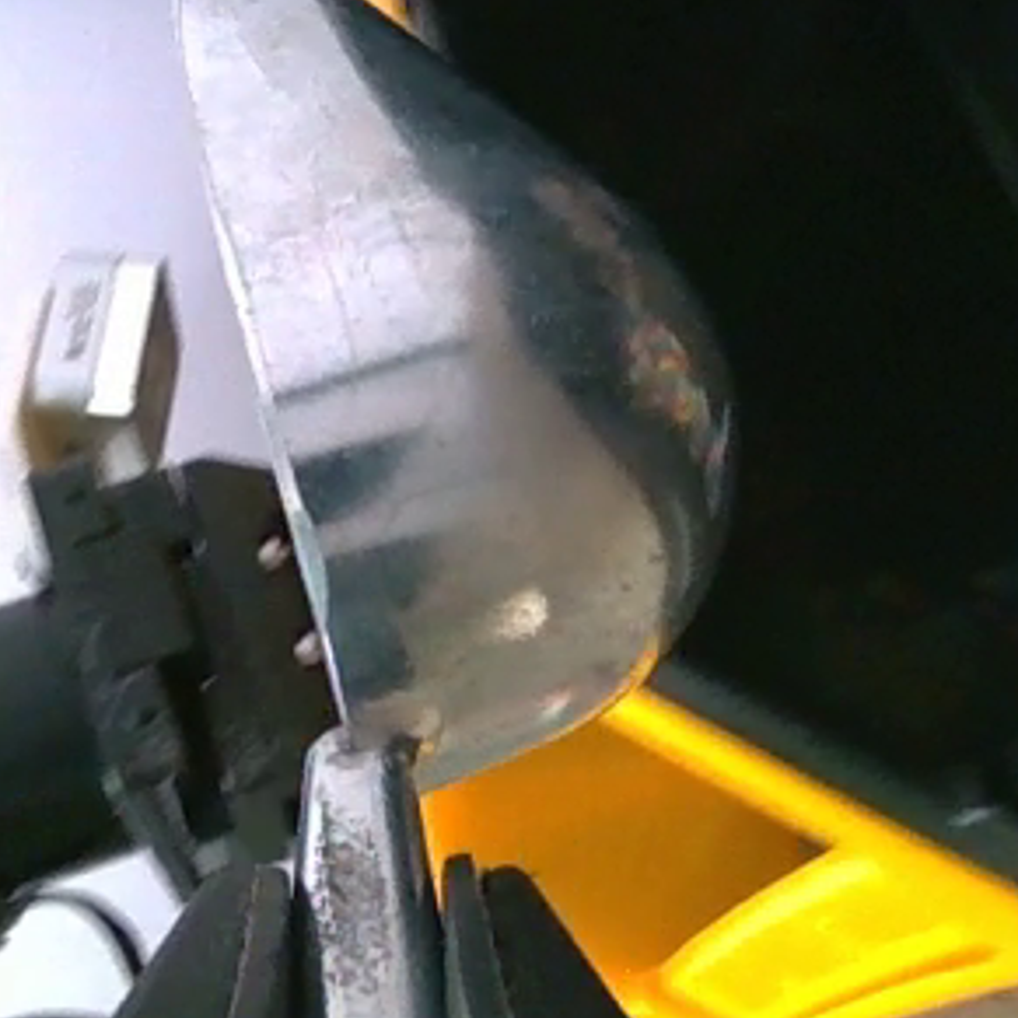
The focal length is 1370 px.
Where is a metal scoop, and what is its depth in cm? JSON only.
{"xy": [421, 425], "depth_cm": 10.0}
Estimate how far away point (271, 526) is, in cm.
26.3
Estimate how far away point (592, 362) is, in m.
0.102
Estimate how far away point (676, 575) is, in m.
0.109
